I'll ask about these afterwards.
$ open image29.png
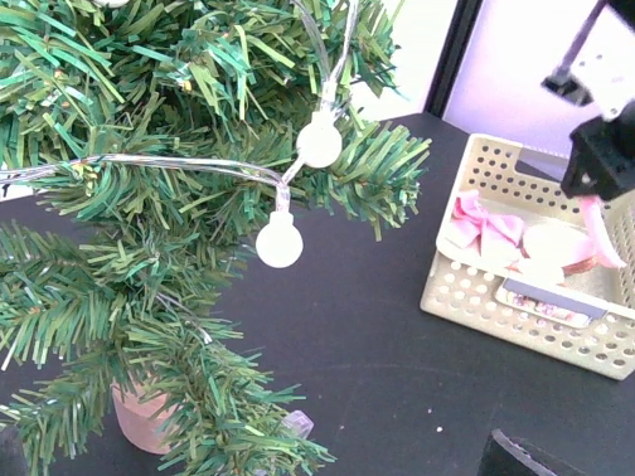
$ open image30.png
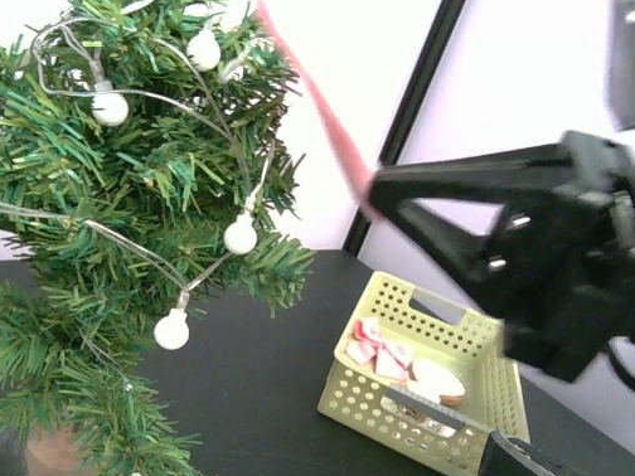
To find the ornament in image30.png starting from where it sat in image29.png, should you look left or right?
Left

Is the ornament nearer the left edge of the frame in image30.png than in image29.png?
Yes

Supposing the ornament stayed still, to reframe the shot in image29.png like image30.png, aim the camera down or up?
Up

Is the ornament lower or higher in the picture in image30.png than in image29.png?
Lower

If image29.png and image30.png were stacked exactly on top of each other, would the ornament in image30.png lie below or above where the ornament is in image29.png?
Below

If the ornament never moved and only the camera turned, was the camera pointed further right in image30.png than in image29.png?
Yes

